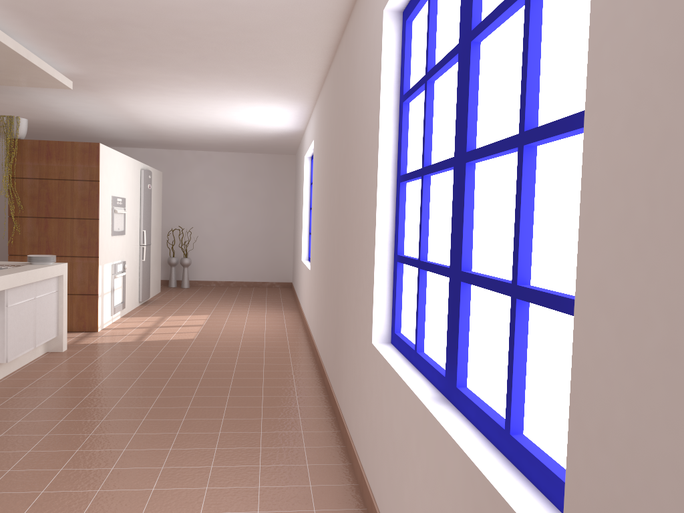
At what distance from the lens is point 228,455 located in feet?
10.2

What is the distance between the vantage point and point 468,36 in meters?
1.68

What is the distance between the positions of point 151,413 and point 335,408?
3.82 ft

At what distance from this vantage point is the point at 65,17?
380 centimetres

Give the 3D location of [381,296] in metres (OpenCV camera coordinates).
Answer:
(0.17, 0.18, 2.59)

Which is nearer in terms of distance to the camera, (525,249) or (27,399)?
(525,249)

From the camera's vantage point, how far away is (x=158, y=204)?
377 inches

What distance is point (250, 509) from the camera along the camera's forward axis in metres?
2.53

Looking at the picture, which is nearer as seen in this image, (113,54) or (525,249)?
(525,249)

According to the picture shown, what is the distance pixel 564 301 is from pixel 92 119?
25.8 ft

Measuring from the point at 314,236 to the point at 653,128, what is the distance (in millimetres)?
5385

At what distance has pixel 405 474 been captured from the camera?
193 cm

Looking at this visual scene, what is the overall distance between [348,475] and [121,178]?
5.44m

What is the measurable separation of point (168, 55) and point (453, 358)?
3.81 m

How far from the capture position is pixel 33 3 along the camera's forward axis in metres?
3.58

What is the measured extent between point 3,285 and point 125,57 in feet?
6.53

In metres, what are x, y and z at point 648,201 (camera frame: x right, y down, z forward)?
(0.38, -0.07, 0.72)

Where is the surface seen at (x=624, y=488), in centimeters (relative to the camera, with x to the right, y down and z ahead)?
(36, 30, 76)

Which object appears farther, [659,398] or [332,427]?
[332,427]

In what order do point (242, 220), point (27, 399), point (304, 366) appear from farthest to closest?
point (242, 220) → point (304, 366) → point (27, 399)

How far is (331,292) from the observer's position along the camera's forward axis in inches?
169

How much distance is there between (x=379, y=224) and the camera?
2575mm

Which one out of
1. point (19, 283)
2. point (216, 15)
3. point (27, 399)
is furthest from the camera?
point (19, 283)
